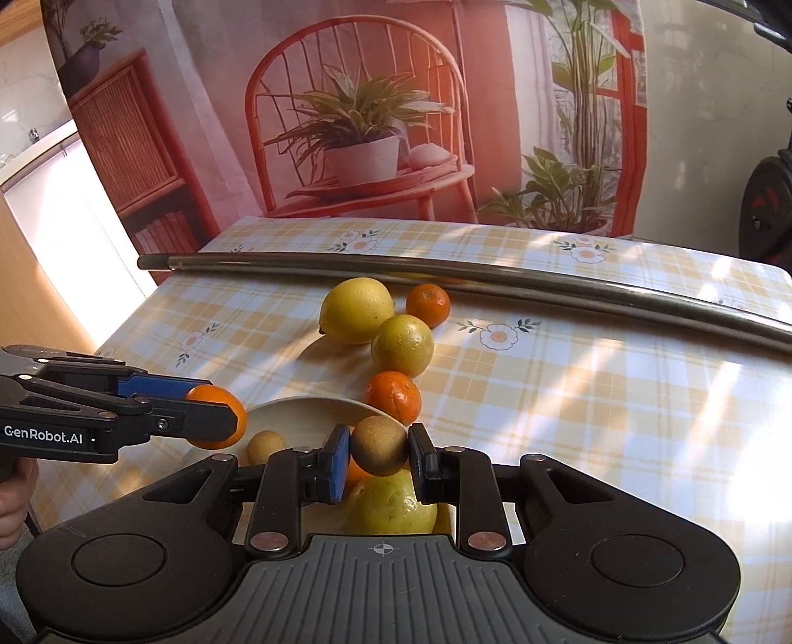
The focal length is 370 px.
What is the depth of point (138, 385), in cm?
17.0
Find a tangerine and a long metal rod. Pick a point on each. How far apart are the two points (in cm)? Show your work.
Tangerine: at (427, 300), depth ≈ 29.6 cm
Long metal rod: at (584, 294), depth ≈ 27.0 cm
Difference across the image ≈ 13.1 cm
Depth difference = 29.6 − 27.0 = 2.6 cm
Straight-line distance = √(difference across the image² + depth difference²) = √(13.1² + 2.6²) = 13.4 cm
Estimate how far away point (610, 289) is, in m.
0.259
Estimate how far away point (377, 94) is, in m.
0.541
